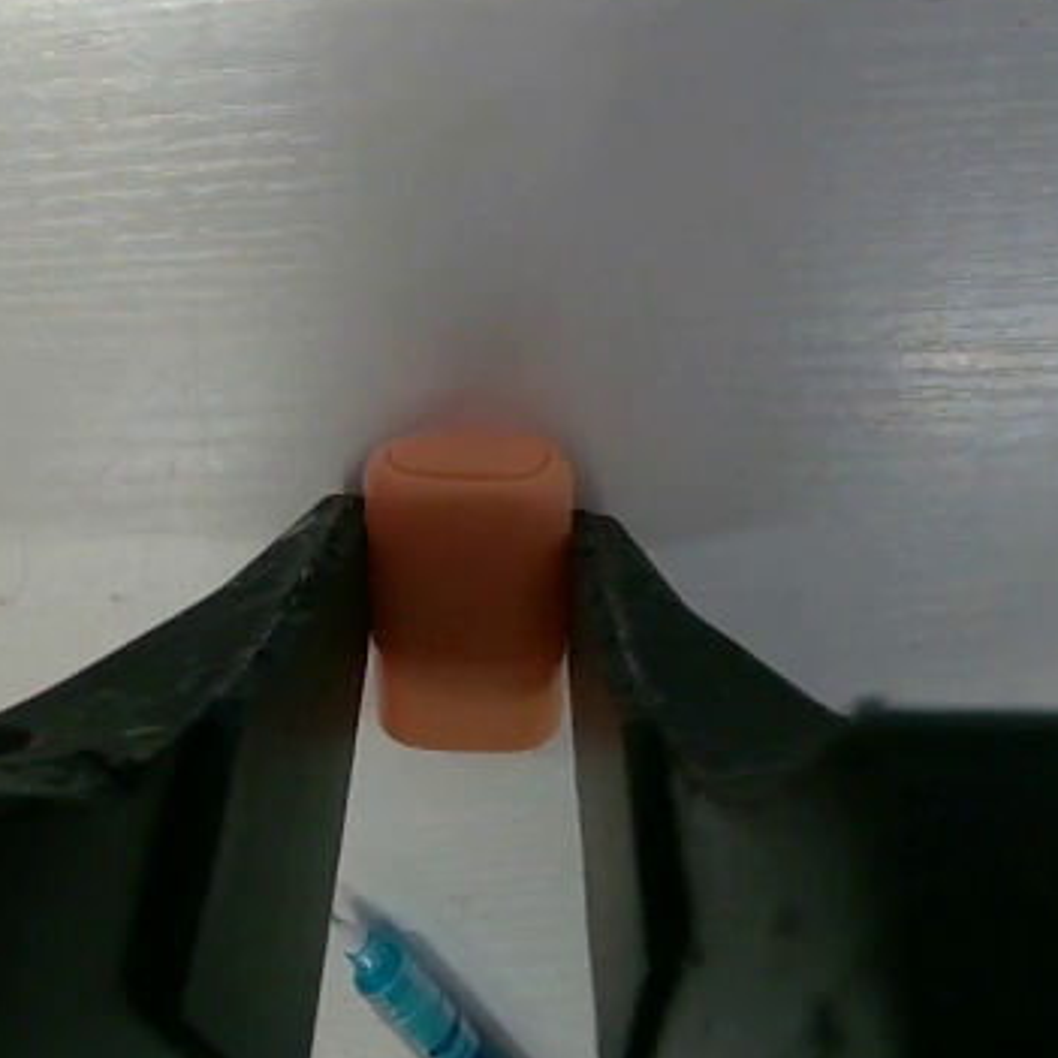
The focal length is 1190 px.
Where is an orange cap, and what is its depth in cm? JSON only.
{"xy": [468, 510], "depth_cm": 13.1}
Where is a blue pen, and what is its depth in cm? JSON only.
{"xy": [396, 978], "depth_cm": 18.6}
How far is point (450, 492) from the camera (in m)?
0.131
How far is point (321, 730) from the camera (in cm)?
10.9
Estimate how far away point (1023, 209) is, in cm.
13.0
